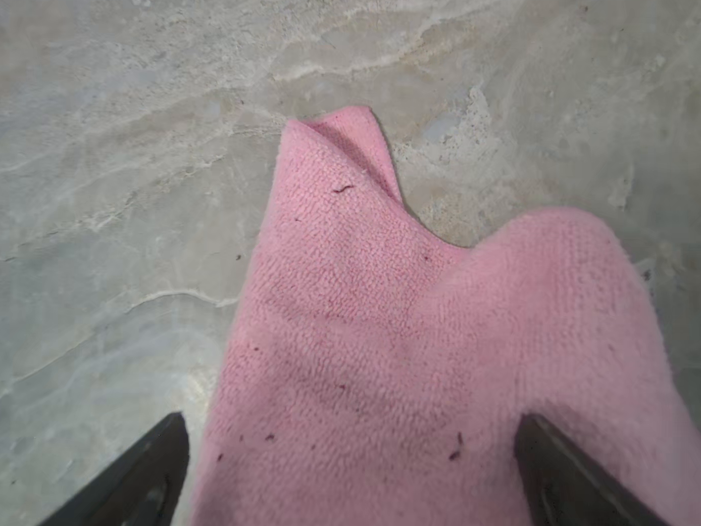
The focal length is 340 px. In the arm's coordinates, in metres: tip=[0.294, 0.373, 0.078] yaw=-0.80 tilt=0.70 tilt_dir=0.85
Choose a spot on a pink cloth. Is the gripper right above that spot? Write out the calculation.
Pink cloth: at (420, 346)
Spot straight below the gripper: (366, 413)
Gap right in the image ≈ 0.020 m
Gap up in the image ≈ 0.020 m
Image right, in the arm's axes = (cos(yaw), sin(yaw)) = (cos(-0.80), sin(-0.80)) = (0.697, -0.717)
Image up, in the arm's axes = (-sin(yaw), cos(yaw)) = (0.717, 0.697)
Move = gap right × image right + gap up × image up = 0.020 × (0.697, -0.717) + 0.020 × (0.717, 0.697) = (0.028, 0.000) m
Target = tip + move = (0.294, 0.373) + (0.028, 0.000) = (0.322, 0.373) m
Length of the move = √(0.028² + 0.000²) = 0.028 m
Lined up (within 0.02 m)? 0.028 ≥ 0.02, so no
